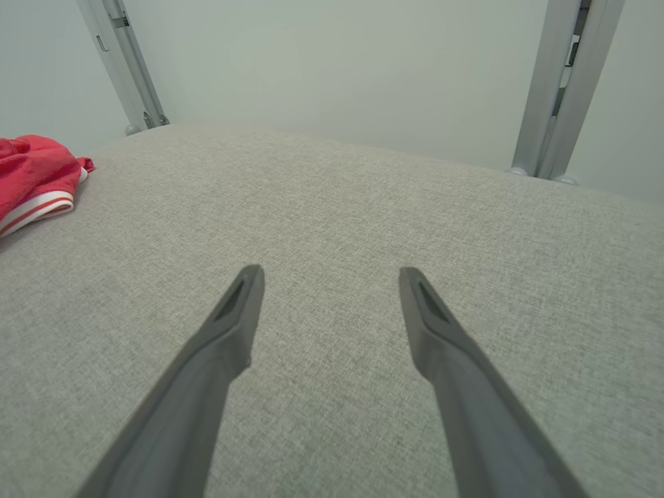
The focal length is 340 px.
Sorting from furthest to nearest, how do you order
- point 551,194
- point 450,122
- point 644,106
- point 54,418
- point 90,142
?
point 90,142, point 450,122, point 644,106, point 551,194, point 54,418

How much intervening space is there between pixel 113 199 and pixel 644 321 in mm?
367

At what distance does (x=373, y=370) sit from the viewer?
0.143 meters

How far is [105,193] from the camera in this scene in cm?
30.4

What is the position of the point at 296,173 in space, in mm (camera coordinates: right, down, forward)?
(-30, -64, 293)

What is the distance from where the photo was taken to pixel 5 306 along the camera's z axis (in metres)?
0.203

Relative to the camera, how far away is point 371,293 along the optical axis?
175 millimetres

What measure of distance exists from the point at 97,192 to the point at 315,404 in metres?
0.297

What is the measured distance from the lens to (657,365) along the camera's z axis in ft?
0.438

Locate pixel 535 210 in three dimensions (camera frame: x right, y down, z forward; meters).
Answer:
(0.133, -0.025, 0.226)

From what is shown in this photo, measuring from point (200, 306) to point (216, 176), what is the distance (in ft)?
0.518

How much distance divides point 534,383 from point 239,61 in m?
0.792

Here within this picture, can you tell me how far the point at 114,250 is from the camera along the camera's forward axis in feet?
0.755

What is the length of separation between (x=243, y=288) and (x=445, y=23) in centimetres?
54.2

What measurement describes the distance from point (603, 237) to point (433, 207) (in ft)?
0.318

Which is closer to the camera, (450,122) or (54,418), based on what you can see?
(54,418)

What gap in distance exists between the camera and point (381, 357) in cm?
14.7

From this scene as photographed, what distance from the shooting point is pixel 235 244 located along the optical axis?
220mm

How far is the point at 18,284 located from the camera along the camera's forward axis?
0.713 feet

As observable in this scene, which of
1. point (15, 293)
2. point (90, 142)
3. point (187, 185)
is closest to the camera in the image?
point (15, 293)

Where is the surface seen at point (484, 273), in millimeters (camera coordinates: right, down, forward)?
(79, 13, 179)

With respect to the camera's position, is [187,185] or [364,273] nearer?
[364,273]

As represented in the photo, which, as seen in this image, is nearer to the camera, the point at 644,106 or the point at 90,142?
the point at 644,106
